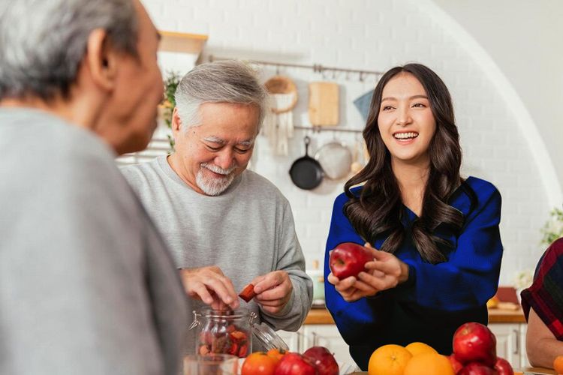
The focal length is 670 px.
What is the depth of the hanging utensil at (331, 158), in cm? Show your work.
Endpoints: (333, 140), (333, 180)
Real size ≈ 27.1 cm
Size in the image = 180 − 140 = 40 px
Depth = focal length × real size / size in the image = 670 × 27.1 / 40 = 453.9 cm
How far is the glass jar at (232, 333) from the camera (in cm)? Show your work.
Endpoints: (195, 341), (287, 344)
Real size ≈ 20.4 cm
Size in the image = √((287 − 195)² + (344 − 341)²) = 92 px
Depth = focal length × real size / size in the image = 670 × 20.4 / 92 = 148.6 cm
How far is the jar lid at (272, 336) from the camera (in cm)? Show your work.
Endpoints: (256, 322), (281, 352)
Real size ≈ 10.4 cm
Size in the image = √((281 − 256)² + (352 − 322)²) = 39 px
Depth = focal length × real size / size in the image = 670 × 10.4 / 39 = 178.7 cm
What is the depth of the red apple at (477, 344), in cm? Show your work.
Endpoints: (452, 344), (496, 344)
Real size ≈ 9.1 cm
Size in the image = 496 − 452 = 44 px
Depth = focal length × real size / size in the image = 670 × 9.1 / 44 = 138.6 cm
